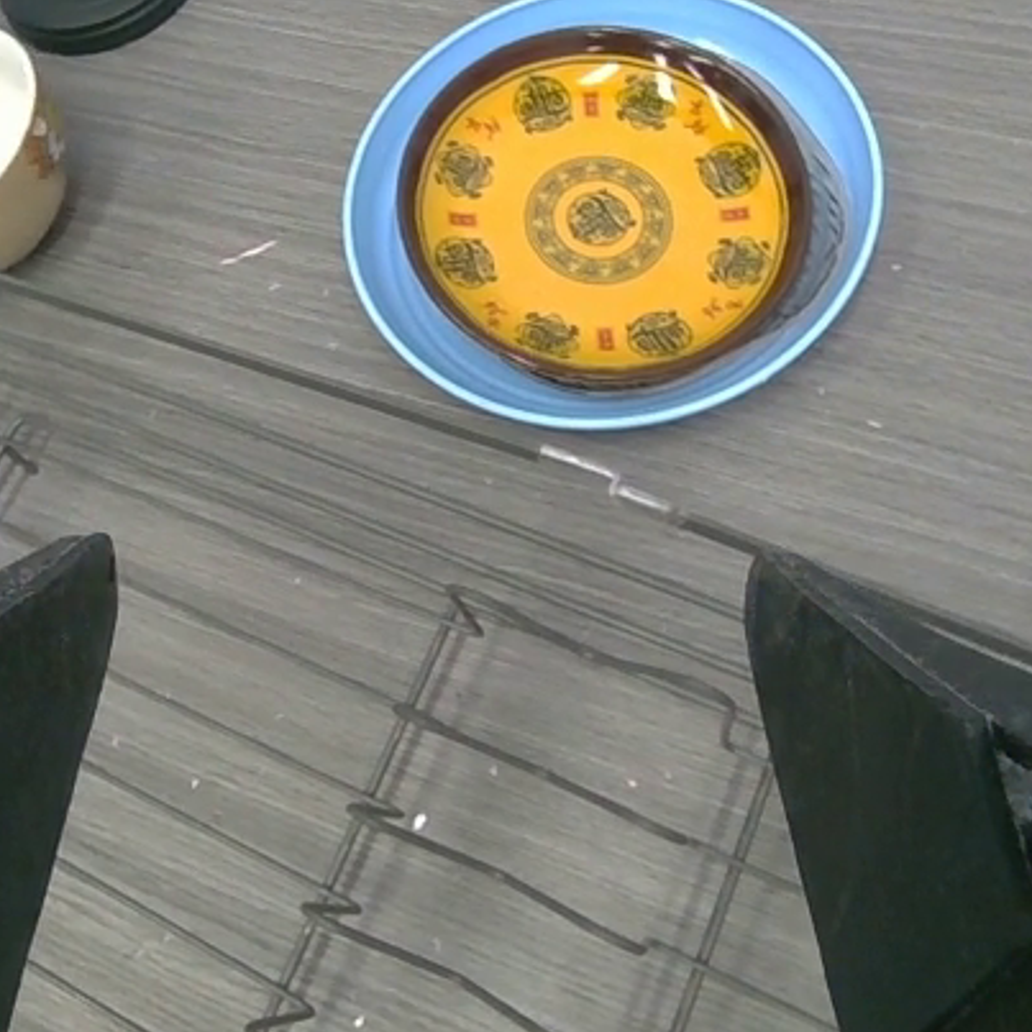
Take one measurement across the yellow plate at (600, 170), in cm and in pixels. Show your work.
Physical span: about 14.9 cm
Edges: (400, 207), (807, 207)
Apparent span = 807 - 400 = 407 px
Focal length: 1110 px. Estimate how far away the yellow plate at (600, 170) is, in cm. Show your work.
Distance = focal length * physical span / apparent span = 1110 * 14.9 / 407 = 40.6 cm
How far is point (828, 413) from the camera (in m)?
0.391
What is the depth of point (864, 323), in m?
0.401
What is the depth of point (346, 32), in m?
0.505
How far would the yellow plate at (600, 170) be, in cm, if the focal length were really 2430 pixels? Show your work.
Distance = focal length * physical span / apparent span = 2430 * 14.9 / 407 = 89.0 cm
